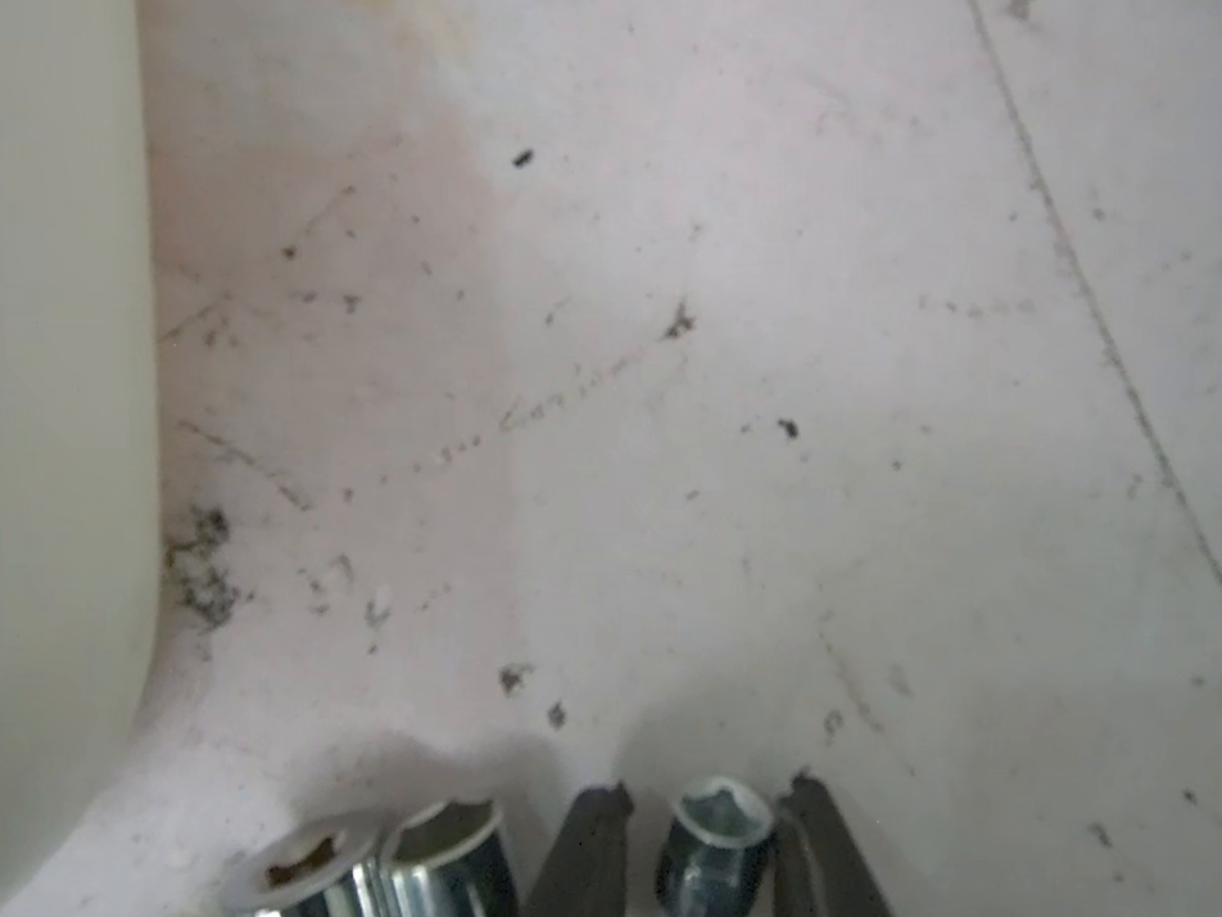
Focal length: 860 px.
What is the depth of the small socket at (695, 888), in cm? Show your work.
Actual span ≈ 1.1 cm
Edge pixels: (655, 876), (752, 905)
Span in the image = √((752 − 655)² + (905 − 876)²) = 101 px
Distance = focal length × actual span / span in the image = 860 × 1.1 / 101 = 9.4 cm
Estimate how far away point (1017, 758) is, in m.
0.097
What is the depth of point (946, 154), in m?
0.097
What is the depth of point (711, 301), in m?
0.098
